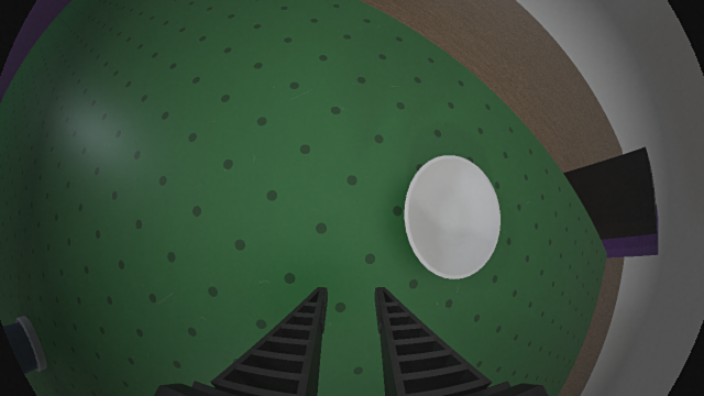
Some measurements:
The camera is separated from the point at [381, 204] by 7 in.
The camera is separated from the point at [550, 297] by 9 in.
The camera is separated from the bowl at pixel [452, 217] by 8 in.
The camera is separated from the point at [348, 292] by 7 in.
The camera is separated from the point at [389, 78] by 8 in.
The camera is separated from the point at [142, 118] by 6 in.
